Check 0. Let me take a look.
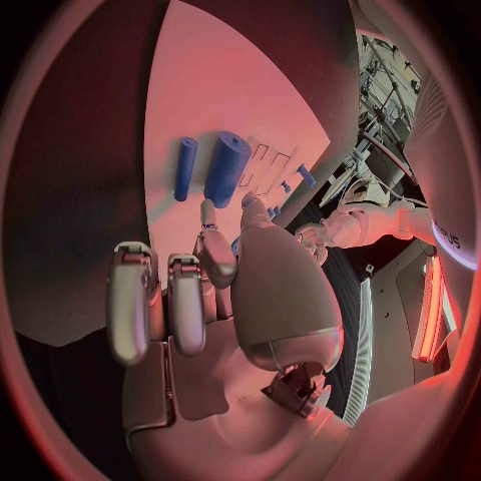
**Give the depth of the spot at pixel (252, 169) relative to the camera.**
Approx. 164 mm.

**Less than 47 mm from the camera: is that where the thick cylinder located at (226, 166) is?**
No.

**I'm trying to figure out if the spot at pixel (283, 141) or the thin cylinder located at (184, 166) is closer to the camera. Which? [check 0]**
The thin cylinder located at (184, 166).

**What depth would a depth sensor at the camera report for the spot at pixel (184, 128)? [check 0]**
Approx. 88 mm.

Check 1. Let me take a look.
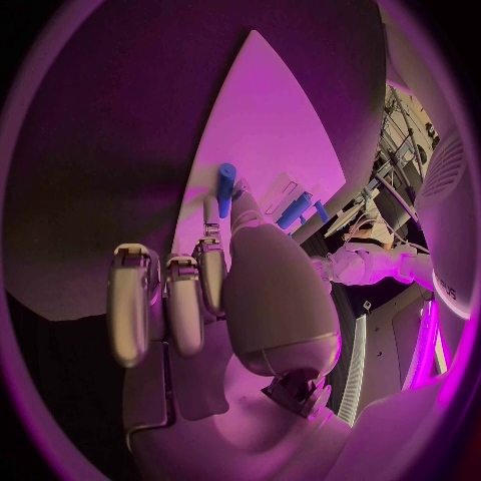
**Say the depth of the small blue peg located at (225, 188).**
Approx. 113 mm.

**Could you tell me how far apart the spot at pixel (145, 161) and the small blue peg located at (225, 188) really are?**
Approx. 66 mm.

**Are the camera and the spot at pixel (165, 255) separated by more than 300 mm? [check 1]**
No.

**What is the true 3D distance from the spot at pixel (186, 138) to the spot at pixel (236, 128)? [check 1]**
Approx. 37 mm.

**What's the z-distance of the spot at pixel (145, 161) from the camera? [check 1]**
Approx. 77 mm.

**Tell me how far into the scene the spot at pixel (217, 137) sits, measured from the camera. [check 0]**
Approx. 113 mm.

